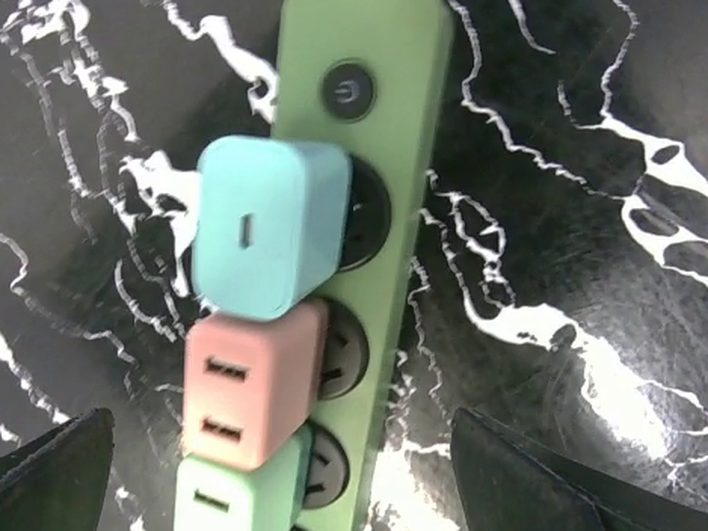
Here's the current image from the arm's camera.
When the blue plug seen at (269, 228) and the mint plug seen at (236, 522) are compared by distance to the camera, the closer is the blue plug.
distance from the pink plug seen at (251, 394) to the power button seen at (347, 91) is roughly 9.1 cm
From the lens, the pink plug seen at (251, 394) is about 15.4 cm away.
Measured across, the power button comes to 1.5 cm.
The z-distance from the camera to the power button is 16.9 cm.
